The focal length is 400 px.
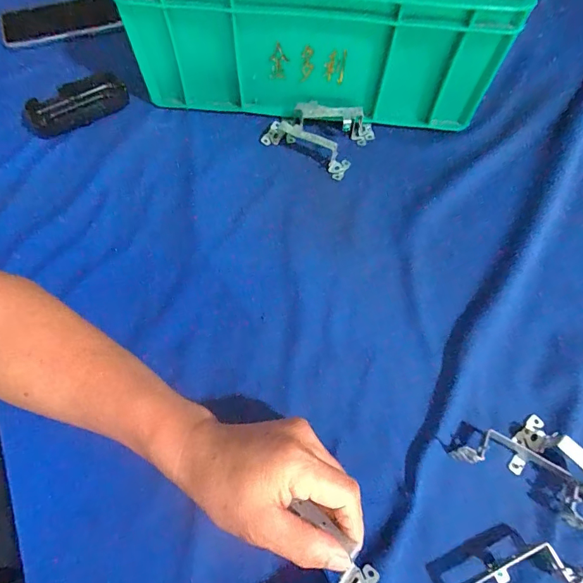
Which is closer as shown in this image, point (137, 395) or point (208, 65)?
point (137, 395)

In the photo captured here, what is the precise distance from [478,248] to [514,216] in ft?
0.19

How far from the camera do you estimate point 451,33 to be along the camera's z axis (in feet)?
1.28

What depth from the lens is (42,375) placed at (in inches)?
11.14

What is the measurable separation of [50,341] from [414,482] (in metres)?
0.30

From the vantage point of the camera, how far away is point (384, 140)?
0.49m

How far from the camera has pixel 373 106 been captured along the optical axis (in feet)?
1.55

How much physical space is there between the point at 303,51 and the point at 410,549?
0.47 meters

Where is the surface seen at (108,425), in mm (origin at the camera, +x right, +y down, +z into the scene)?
(-132, 97, 285)

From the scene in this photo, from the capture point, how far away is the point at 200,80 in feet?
1.54

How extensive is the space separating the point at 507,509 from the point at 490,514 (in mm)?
15

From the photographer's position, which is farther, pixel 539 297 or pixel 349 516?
pixel 539 297

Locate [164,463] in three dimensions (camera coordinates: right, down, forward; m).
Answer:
(-0.088, 0.119, 0.274)

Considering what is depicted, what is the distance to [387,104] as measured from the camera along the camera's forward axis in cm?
46.8

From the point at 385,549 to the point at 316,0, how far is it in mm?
468

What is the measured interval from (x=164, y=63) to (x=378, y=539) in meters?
0.51

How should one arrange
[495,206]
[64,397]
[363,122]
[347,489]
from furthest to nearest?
[363,122]
[495,206]
[64,397]
[347,489]

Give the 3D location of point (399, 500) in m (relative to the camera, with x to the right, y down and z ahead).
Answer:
(0.084, 0.161, 0.304)

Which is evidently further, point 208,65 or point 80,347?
point 208,65

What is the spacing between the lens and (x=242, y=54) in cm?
43.4

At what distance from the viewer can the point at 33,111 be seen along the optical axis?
18.11 inches

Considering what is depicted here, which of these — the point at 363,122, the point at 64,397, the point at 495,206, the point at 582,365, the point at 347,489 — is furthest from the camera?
the point at 363,122

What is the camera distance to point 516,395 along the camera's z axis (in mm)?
346
